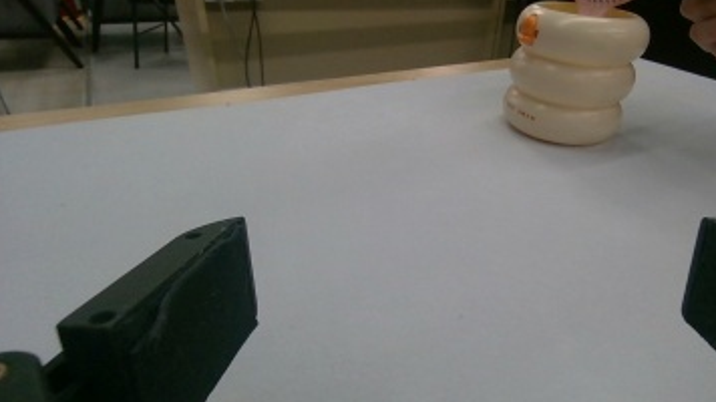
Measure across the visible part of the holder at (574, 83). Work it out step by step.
Actual size ~ 9.4 cm
Opposite edges: (512, 62), (631, 83)
Size in the image = sqrt((631 - 512)**2 + (83 - 62)**2) = 121 px
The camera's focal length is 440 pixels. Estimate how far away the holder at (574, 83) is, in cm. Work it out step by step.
Distance = focal length * actual size / size in the image = 440 * 9.4 / 121 = 34.2 cm
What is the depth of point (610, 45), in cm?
31.4
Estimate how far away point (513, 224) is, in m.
0.266
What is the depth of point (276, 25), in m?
1.430
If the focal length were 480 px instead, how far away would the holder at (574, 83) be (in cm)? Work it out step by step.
Distance = focal length * actual size / size in the image = 480 * 9.4 / 121 = 37.3 cm
